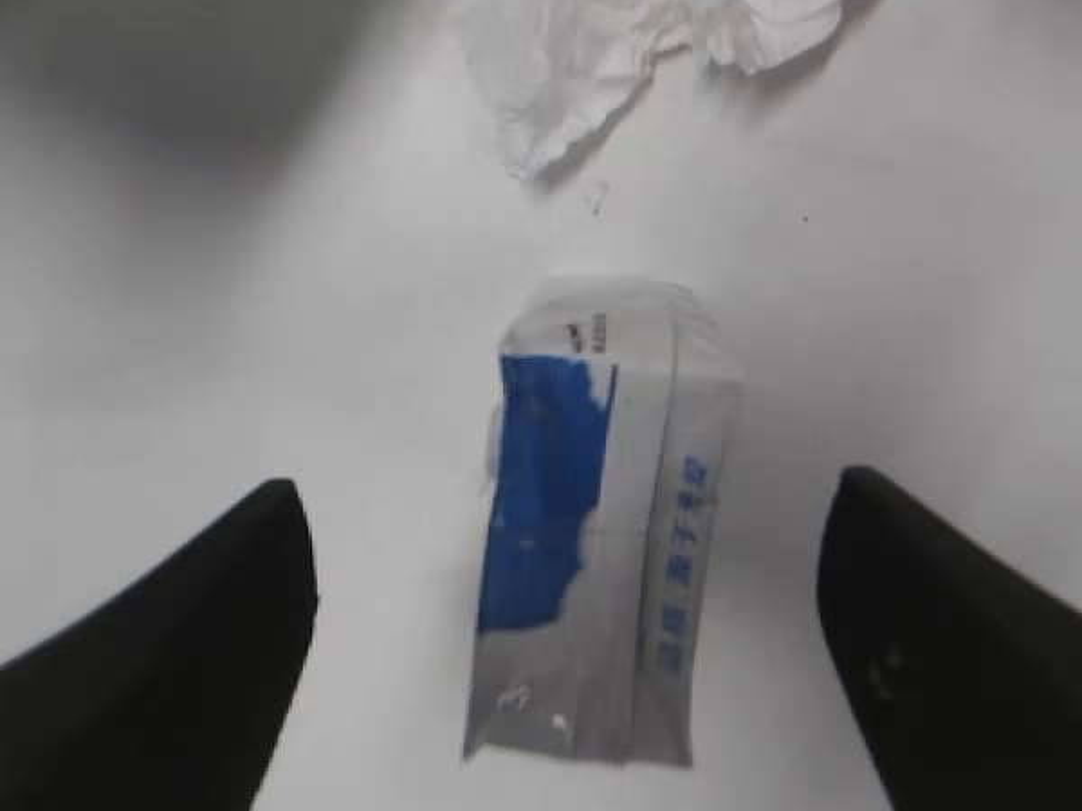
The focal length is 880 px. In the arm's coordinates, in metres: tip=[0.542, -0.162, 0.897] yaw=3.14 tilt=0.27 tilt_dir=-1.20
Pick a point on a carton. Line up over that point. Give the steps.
Carton: pixel (596, 534)
Going straight down, the gripper lands at: (579, 517)
Offset right in the picture ≈ 0.002 m
Offset up in the picture ≈ -0.003 m
Picture right, in the arm's axes = (cos(yaw), sin(yaw)) = (cos(3.14), sin(3.14)) = (-1.000, 0.002)
Picture up, in the arm's axes = (-sin(yaw), cos(yaw)) = (-0.002, -1.000)
Move = offset right · picture right + offset up · picture up = 0.002 · (-1.000, 0.002) + (-0.003) · (-0.002, -1.000) = (-0.002, 0.003) m
New position = tip + move = (0.542, -0.162) + (-0.002, 0.003) = (0.540, -0.159) m
Length of the move = √((-0.002)² + 0.003²) = 0.004 m
Lined up before moving (within 0.02 m)? 0.004 < 0.02, so yes
